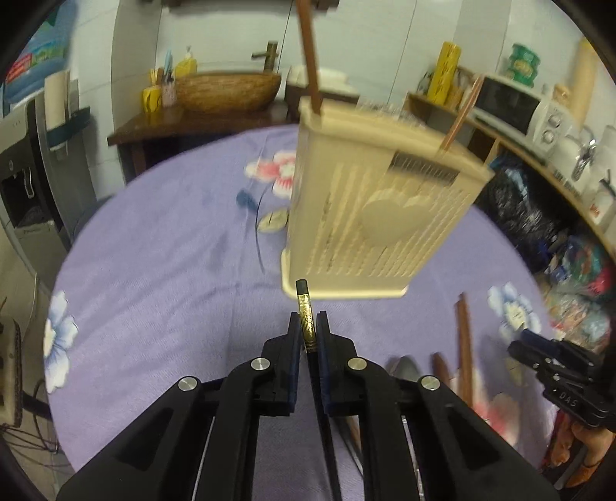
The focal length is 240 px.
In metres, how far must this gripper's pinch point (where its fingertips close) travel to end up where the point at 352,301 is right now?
0.10

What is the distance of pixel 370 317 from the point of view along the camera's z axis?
0.704ft

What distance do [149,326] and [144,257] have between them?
0.08 metres

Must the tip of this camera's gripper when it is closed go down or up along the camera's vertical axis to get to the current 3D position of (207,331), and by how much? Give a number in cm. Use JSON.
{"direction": "down", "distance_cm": 2.4}

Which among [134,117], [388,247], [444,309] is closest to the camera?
[388,247]

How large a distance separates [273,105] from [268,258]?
0.78 meters

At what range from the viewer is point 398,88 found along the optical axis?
947 millimetres

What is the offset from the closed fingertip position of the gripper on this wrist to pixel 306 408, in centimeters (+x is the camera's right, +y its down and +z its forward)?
(-0.1, 7.5, 1.9)

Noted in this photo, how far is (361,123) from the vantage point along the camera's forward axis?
0.530ft

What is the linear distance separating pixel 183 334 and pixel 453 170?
23.3 centimetres

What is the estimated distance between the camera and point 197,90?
0.51 m

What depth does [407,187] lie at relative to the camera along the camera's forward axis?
13.4cm

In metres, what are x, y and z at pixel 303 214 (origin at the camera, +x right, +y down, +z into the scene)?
(-0.003, -0.028, 0.149)

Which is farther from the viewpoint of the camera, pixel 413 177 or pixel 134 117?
pixel 134 117

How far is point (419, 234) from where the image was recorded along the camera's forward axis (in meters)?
0.17

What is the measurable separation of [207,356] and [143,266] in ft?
0.40

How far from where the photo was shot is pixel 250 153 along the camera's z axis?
1.293 ft

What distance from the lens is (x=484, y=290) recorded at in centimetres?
27.2

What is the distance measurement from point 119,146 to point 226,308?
2.691ft

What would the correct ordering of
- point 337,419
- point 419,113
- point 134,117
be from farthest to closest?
point 419,113, point 134,117, point 337,419

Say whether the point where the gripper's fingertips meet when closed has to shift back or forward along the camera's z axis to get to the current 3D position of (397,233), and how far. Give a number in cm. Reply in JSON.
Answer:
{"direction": "forward", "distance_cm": 3.4}

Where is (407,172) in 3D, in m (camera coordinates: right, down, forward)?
(0.058, -0.051, 0.125)

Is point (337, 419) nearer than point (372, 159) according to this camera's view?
No

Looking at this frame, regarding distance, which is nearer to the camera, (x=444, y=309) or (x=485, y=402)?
(x=485, y=402)

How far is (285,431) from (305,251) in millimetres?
134

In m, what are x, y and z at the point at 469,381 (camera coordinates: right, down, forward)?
(0.159, 0.122, 0.171)

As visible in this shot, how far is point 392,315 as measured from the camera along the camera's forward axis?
220 millimetres
